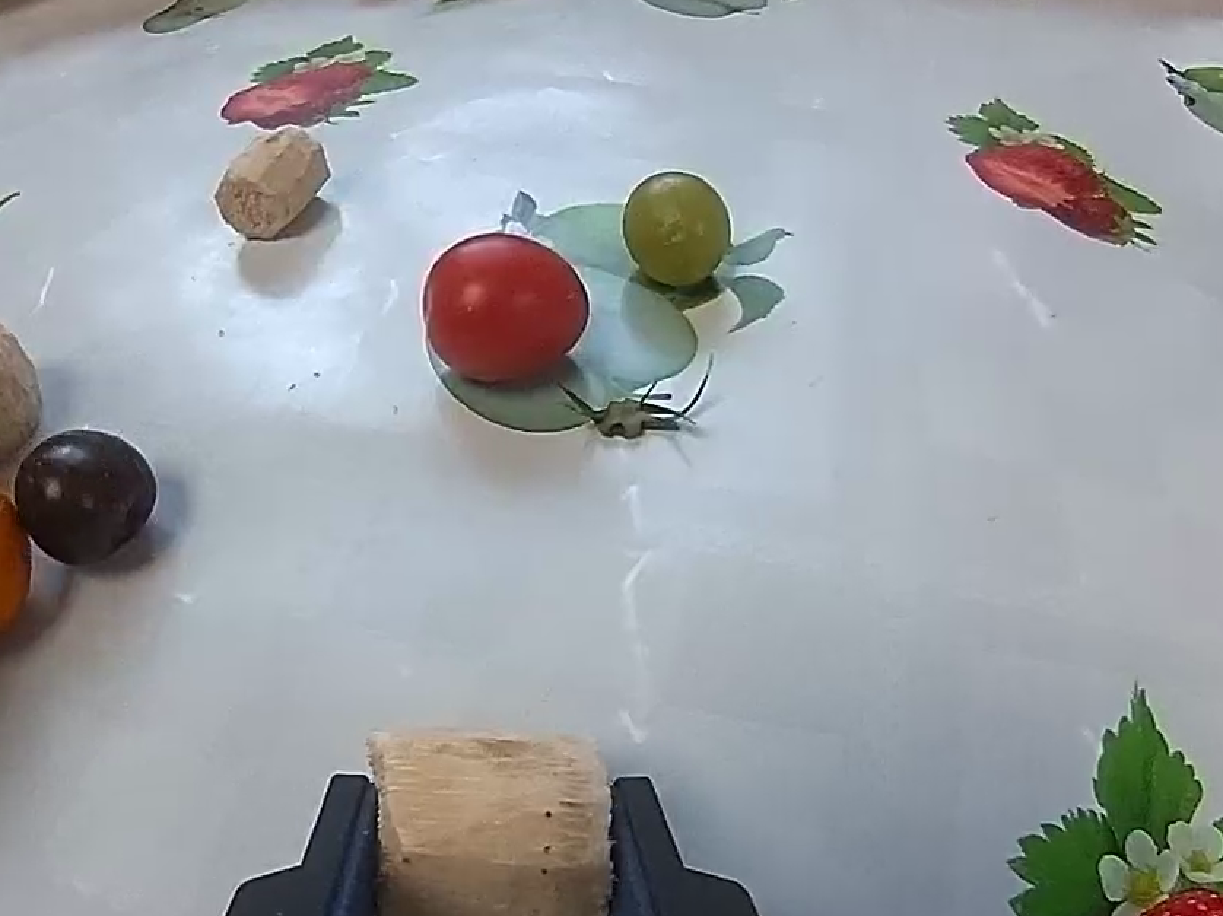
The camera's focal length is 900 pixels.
Is the 0.015 metres finger gap too small to fit the red tomato at <504, 307>? Reply YES or NO.
YES
Toward the red tomato at <504, 307>: does the beige cork-like cylinder go closer to the camera or farther from the camera?
farther
From the green fruit at <674, 228> to the red tomato at <504, 307>: what is the 3D move in camera-relative left/right, up/down and forward/back? In m, please. Count left and up and forward as positive.
+0.039, -0.026, -0.018
With respect to the image's vertical axis, is the beige cork-like cylinder displaced down or up from the red tomato at <504, 307>?
down
